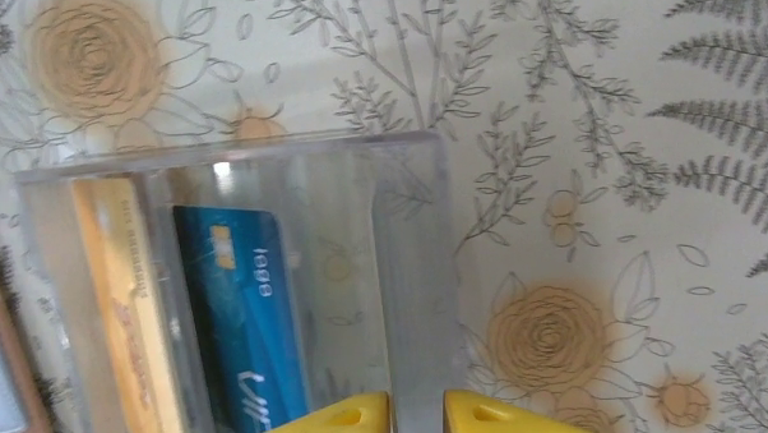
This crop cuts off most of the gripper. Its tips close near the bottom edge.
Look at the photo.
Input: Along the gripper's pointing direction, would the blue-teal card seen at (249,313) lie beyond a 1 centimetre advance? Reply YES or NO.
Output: YES
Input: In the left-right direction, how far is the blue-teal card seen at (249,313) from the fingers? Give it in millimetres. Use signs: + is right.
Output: -41
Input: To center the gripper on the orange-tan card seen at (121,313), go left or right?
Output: left
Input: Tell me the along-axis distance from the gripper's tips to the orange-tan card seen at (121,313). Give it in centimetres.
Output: 4.3
